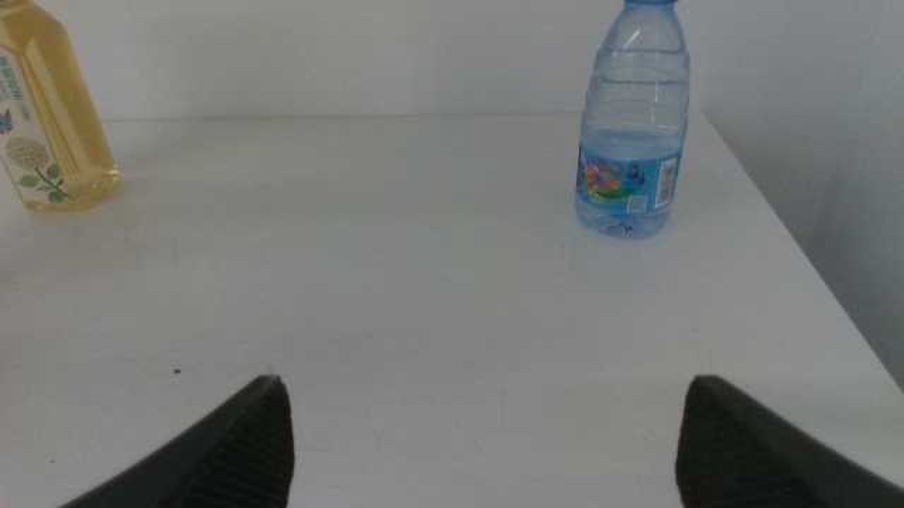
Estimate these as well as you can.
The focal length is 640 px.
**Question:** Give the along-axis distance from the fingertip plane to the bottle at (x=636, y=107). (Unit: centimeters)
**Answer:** Around 29.5 centimeters

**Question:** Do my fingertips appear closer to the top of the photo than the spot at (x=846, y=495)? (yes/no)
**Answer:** Yes

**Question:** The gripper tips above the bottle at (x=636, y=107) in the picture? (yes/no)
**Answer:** No

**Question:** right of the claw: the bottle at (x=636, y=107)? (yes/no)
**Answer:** Yes

